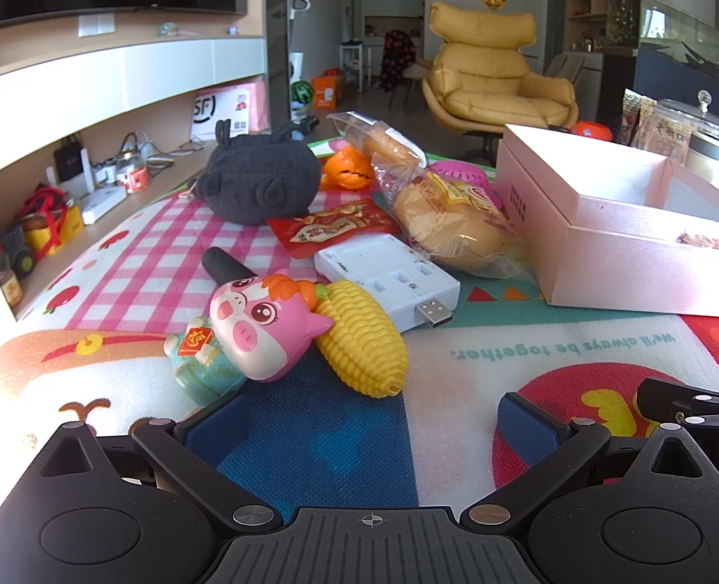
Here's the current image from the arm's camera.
<question>The toy corn at pixel column 364, row 344 to the gray plush at pixel column 258, row 178, how far (centimeters)? Number only.</question>
<answer>16.2</answer>
<question>What is the depth value of the toy corn at pixel column 364, row 344 (centimeters)? Number only.</question>
<answer>15.3</answer>
<question>Is the pig toy at pixel column 258, row 323 nearer to the camera than the gray plush at pixel column 258, row 178, or the other way round?</question>
<answer>pig toy</answer>
<question>Let me know the depth of the white plug block at pixel column 385, row 275. In centimeters, please. Number only.</question>
<answer>20.5</answer>
<question>How much farther into the scene does the red packet at pixel column 333, row 228 lie than the spot at column 299, row 420 (centimeters)? Number only.</question>
<answer>10.1</answer>
